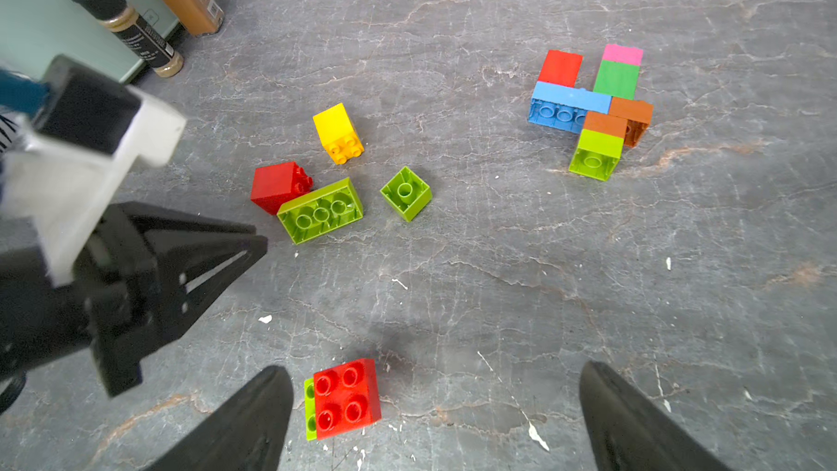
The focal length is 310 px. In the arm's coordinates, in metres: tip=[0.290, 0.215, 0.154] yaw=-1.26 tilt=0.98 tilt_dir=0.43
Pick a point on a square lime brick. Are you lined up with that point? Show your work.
Square lime brick: pixel (405, 192)
Going straight down, the gripper lands at: (469, 383)
Offset right in the image ≈ -0.050 m
Offset up in the image ≈ 0.139 m
Image right, in the arm's axes = (cos(yaw), sin(yaw)) = (cos(-1.26), sin(-1.26)) = (0.306, -0.952)
Image up, in the arm's axes = (-sin(yaw), cos(yaw)) = (0.952, 0.306)
Move = offset right * image right + offset up * image up = -0.050 * (0.306, -0.952) + 0.139 * (0.952, 0.306) = (0.117, 0.090) m
Target = tip + move = (0.290, 0.215) + (0.117, 0.090) = (0.407, 0.305) m
Distance to move = sqrt(0.117^2 + 0.090^2) = 0.148 m
Lined up (within 0.02 m)? 0.148 >= 0.02, so no
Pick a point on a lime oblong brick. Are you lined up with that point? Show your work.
Lime oblong brick: pixel (328, 208)
Going straight down, the gripper lands at: (469, 383)
Offset right in the image ≈ -0.116 m
Offset up in the image ≈ 0.124 m
Image right, in the arm's axes = (cos(yaw), sin(yaw)) = (cos(-1.26), sin(-1.26)) = (0.306, -0.952)
Image up, in the arm's axes = (-sin(yaw), cos(yaw)) = (0.952, 0.306)
Move = offset right * image right + offset up * image up = -0.116 * (0.306, -0.952) + 0.124 * (0.952, 0.306) = (0.083, 0.148) m
Target = tip + move = (0.290, 0.215) + (0.083, 0.148) = (0.373, 0.363) m
Distance to move = sqrt(0.083^2 + 0.148^2) = 0.170 m
Lined up (within 0.02 m)? 0.170 >= 0.02, so no
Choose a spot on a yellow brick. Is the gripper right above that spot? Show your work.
Yellow brick: pixel (337, 135)
Going straight down, the gripper lands at: (469, 383)
Offset right in the image ≈ -0.113 m
Offset up in the image ≈ 0.190 m
Image right, in the arm's axes = (cos(yaw), sin(yaw)) = (cos(-1.26), sin(-1.26)) = (0.306, -0.952)
Image up, in the arm's axes = (-sin(yaw), cos(yaw)) = (0.952, 0.306)
Move = offset right * image right + offset up * image up = -0.113 * (0.306, -0.952) + 0.190 * (0.952, 0.306) = (0.146, 0.166) m
Target = tip + move = (0.290, 0.215) + (0.146, 0.166) = (0.436, 0.381) m
Distance to move = sqrt(0.146^2 + 0.166^2) = 0.221 m
Lined up (within 0.02 m)? 0.221 >= 0.02, so no
